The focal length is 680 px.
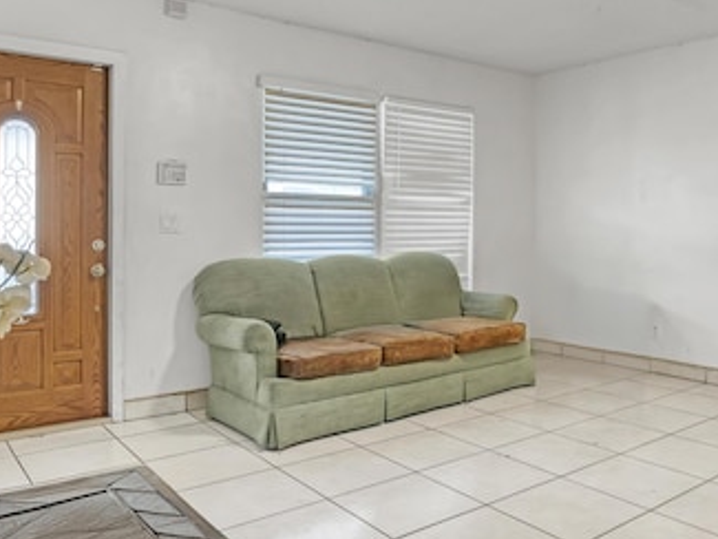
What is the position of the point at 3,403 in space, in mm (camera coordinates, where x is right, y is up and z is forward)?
(-1925, -717, 4112)

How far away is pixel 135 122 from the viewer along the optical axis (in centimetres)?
429

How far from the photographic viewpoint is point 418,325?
495cm

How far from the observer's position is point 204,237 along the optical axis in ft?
15.0

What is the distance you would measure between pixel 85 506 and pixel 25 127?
10.3 feet

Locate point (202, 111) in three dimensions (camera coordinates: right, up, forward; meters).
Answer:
(-0.99, 1.03, 4.51)

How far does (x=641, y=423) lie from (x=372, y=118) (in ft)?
9.62

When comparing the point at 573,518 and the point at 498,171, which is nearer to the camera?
the point at 573,518

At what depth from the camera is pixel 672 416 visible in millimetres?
4152

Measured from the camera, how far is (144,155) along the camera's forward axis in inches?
171

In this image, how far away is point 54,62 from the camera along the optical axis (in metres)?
4.09

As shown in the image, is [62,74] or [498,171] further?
[498,171]

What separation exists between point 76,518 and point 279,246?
351 centimetres

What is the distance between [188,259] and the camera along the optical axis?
4.52 m

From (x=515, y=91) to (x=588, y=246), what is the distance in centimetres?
161

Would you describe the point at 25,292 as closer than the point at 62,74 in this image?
Yes

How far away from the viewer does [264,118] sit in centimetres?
475

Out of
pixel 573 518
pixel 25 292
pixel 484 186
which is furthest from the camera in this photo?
pixel 484 186

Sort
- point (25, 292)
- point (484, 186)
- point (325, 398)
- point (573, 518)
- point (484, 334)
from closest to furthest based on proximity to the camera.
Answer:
point (25, 292), point (573, 518), point (325, 398), point (484, 334), point (484, 186)

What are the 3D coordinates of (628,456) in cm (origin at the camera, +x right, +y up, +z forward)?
(140, -96, 348)

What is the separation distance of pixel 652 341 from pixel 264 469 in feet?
11.1

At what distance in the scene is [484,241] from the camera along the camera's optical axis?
6.05 metres

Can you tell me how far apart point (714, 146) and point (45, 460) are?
475 centimetres
